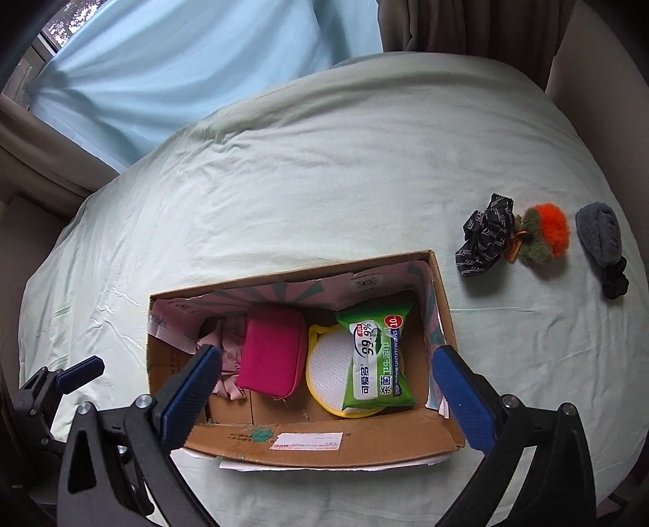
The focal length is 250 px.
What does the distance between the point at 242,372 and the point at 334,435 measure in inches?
4.56

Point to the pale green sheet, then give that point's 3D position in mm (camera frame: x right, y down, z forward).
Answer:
(284, 183), at (-64, -149, 370)

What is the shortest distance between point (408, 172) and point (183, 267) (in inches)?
15.31

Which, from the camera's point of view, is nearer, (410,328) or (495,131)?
(410,328)

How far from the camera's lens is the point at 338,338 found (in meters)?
0.265

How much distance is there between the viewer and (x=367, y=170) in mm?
339

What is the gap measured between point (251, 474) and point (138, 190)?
709 mm

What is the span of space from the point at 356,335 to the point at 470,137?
362 millimetres

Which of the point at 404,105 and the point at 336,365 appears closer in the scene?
the point at 336,365

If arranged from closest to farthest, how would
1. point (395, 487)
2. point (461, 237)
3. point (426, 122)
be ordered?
point (395, 487) → point (461, 237) → point (426, 122)

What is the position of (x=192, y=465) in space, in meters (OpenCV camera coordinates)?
(-0.208, 0.294, 0.263)

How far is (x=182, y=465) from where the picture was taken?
0.266 m

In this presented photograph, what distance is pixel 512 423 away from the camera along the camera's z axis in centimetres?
5.3

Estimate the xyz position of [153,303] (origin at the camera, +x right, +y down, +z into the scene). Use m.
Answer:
(-0.208, 0.031, 0.249)

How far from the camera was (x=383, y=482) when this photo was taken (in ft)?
0.690

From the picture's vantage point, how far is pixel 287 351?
25.4 cm

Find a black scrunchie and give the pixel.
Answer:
[615, 280]

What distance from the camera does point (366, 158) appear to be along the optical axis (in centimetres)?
34.6

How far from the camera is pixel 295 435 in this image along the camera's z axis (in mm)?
213
